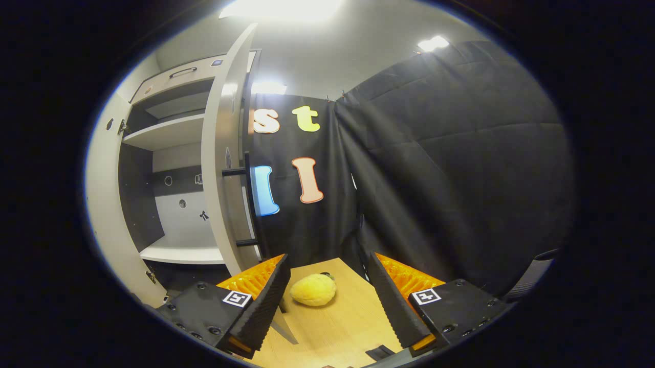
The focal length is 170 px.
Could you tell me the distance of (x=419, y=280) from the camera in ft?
0.271

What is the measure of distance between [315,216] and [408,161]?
0.662 metres

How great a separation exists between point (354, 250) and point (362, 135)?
3.035 feet

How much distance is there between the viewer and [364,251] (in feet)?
3.419

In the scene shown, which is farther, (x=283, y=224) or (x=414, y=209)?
(x=283, y=224)

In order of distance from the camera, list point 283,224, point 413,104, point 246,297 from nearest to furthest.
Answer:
point 246,297 → point 413,104 → point 283,224

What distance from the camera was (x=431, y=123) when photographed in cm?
56.5

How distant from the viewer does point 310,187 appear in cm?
101.2

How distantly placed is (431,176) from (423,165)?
0.212ft

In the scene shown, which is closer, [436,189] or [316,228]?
[436,189]

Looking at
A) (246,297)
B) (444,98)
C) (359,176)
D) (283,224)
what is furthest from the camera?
(359,176)

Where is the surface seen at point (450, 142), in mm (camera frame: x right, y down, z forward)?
(503, -214, 504)

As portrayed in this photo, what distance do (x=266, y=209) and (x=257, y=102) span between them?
82.3 cm

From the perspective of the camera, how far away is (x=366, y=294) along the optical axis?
0.563 metres

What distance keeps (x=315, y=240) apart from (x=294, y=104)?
1.151 meters

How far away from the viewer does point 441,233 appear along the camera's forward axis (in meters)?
0.580

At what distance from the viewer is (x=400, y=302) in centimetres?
6.2

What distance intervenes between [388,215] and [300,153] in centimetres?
69.8

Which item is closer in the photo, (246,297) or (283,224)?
(246,297)

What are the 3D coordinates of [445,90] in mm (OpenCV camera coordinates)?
(513, -484, 435)

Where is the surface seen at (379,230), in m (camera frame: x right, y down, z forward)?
(0.325, 0.301, 0.943)

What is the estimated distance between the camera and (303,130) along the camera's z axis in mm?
1075

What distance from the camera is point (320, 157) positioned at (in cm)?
110.4
